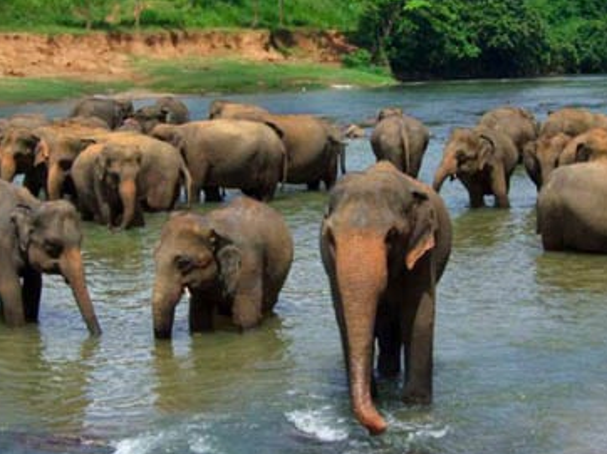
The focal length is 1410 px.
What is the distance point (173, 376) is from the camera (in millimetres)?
11108

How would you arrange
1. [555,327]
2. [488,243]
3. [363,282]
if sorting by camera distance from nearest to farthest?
[363,282], [555,327], [488,243]

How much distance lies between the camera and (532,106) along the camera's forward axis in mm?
52350

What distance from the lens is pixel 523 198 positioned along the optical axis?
77.6ft

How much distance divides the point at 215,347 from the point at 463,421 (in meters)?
3.05

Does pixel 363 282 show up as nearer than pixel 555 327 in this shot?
Yes

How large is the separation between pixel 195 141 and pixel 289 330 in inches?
405

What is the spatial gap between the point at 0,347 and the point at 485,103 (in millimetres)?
43346

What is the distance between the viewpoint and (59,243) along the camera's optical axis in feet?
40.4

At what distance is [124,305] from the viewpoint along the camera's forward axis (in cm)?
1427

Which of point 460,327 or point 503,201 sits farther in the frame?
point 503,201

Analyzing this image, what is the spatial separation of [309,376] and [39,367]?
89.0 inches

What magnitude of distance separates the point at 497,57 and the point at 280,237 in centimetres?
6703

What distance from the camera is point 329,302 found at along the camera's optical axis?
14.1 metres

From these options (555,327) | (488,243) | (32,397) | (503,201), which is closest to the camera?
(32,397)

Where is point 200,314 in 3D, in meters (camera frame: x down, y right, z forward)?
(0.76, -0.90, 12.40)

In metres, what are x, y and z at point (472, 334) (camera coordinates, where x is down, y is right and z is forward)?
(0.96, 1.51, 12.67)

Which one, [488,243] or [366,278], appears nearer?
[366,278]

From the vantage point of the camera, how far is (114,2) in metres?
74.8

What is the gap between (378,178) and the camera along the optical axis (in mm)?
8624

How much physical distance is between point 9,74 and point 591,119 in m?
40.1

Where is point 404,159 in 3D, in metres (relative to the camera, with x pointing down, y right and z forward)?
(-1.15, 1.74, 24.12)

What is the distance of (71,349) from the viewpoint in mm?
12205
